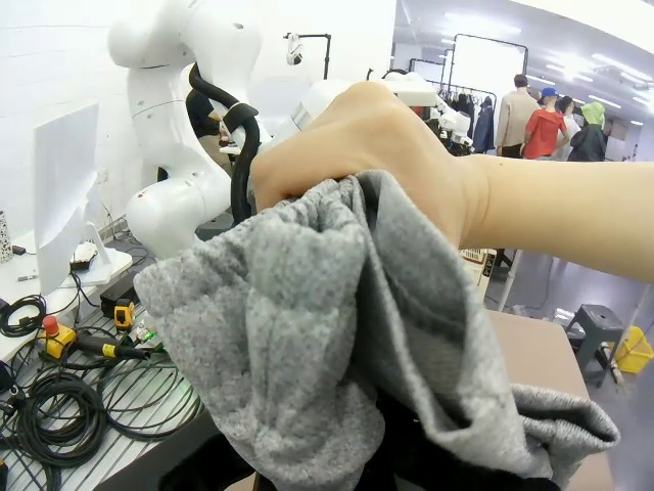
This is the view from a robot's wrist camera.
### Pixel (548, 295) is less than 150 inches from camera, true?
Yes

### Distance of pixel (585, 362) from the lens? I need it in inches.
64.7 inches

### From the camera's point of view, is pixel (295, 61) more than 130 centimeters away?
Yes

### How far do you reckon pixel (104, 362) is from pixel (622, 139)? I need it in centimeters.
834.2 centimeters

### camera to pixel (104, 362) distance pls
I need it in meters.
0.674 meters

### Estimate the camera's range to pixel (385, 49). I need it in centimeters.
349.9 centimeters

